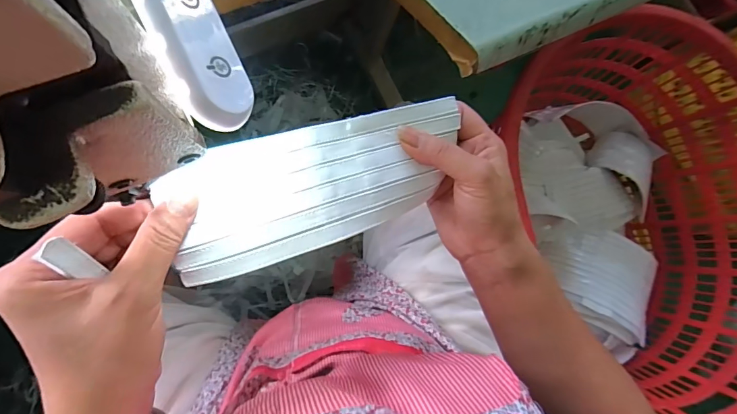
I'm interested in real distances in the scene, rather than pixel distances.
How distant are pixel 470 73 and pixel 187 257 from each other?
0.344m

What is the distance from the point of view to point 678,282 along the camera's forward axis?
82.0 centimetres

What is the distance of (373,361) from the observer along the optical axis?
32.6cm

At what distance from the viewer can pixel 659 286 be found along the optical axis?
2.718ft

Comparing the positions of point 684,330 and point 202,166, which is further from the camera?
point 684,330

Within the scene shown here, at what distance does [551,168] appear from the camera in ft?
2.624

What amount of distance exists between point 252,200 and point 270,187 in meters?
0.014

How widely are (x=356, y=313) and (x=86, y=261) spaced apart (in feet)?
1.091

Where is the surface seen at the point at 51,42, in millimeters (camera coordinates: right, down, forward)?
(-56, -29, 72)

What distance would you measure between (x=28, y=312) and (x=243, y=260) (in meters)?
0.104

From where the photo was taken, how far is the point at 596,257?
781 millimetres

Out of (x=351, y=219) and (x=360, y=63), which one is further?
(x=360, y=63)

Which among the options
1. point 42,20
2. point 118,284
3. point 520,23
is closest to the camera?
point 42,20

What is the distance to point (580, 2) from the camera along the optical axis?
44.0cm

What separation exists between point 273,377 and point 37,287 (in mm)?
238

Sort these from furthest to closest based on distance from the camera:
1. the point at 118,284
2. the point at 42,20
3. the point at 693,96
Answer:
the point at 693,96 > the point at 118,284 > the point at 42,20

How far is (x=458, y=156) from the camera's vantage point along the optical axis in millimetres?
293

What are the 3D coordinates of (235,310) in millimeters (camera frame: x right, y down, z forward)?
(-339, 264, 1042)

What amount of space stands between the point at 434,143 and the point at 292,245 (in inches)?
4.93

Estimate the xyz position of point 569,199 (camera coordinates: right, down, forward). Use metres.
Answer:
(0.388, -0.015, 0.791)

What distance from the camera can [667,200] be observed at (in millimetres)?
839

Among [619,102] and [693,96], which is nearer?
[693,96]

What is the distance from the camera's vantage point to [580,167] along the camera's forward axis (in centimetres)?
80.4
